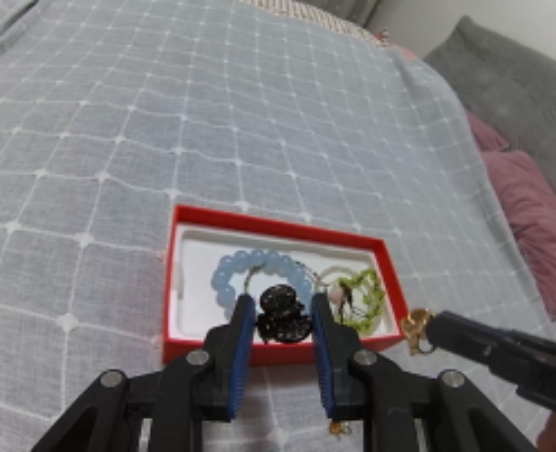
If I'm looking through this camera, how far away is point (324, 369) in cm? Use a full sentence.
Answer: Point (324, 369) has a depth from the camera of 7.8 cm.
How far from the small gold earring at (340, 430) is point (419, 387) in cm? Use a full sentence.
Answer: The estimated distance from the small gold earring at (340, 430) to point (419, 387) is 15.1 cm.
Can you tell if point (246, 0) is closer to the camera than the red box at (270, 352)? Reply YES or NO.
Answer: NO
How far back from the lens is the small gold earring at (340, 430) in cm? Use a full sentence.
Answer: The distance between the camera and the small gold earring at (340, 430) comes out to 16.9 cm.
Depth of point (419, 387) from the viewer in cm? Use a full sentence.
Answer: Point (419, 387) lies at roughly 6.5 cm from the camera.
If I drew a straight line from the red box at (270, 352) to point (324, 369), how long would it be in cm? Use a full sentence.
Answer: The direct distance between the red box at (270, 352) and point (324, 369) works out to 8.6 cm.
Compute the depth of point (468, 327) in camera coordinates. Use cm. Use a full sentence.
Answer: Looking through the camera, point (468, 327) is about 11.7 cm away.
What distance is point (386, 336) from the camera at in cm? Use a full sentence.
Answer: The depth of point (386, 336) is 20.0 cm.
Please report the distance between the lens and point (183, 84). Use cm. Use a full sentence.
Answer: Point (183, 84) is at a depth of 40.4 cm.
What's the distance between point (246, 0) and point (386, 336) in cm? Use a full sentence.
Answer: The distance from point (246, 0) to point (386, 336) is 85.1 cm.
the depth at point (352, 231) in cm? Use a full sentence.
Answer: Point (352, 231) appears at a camera distance of 32.8 cm.
